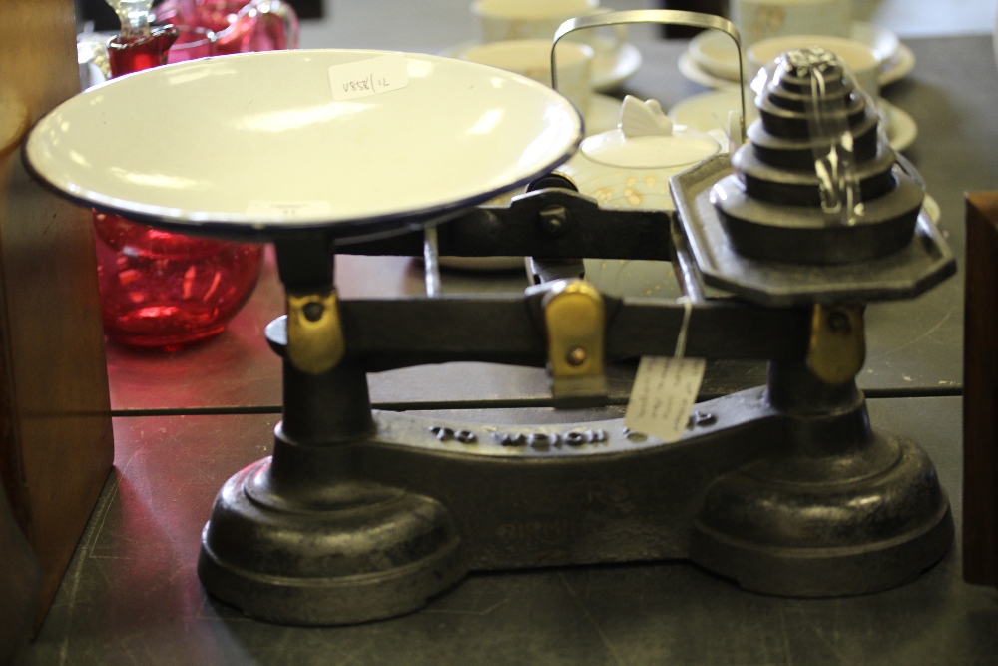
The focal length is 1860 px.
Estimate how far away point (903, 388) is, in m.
1.071
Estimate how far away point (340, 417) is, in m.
0.884
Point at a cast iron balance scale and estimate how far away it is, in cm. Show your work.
Position in the image: (562, 478)
Endpoints: (31, 164), (925, 457)
Span in pixels = √((925 - 31)² + (457 - 164)²) = 941 px
Actual span ≈ 45.0 cm
Depth = focal length × actual span / span in pixels = 1860 × 45.0 / 941 = 88.9 cm
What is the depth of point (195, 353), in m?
1.155
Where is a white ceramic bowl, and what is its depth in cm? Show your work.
Position in the image: (300, 142)
Endpoints: (25, 150), (580, 134)
Span in pixels = √((580 - 25)² + (150 - 134)²) = 555 px
Actual span ≈ 27.6 cm
Depth = focal length × actual span / span in pixels = 1860 × 27.6 / 555 = 92.5 cm
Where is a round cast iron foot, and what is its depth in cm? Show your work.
Position in the image: (325, 552)
Endpoints: (202, 548), (459, 556)
Span in pixels = √((459 - 202)² + (556 - 548)²) = 257 px
Actual span ≈ 12.3 cm
Depth = focal length × actual span / span in pixels = 1860 × 12.3 / 257 = 89.0 cm
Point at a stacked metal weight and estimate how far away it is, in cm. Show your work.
Position in the image: (812, 163)
Endpoints: (794, 51), (830, 263)
Span in pixels = √((830 - 794)² + (263 - 51)²) = 215 px
Actual span ≈ 9.8 cm
Depth = focal length × actual span / span in pixels = 1860 × 9.8 / 215 = 84.8 cm
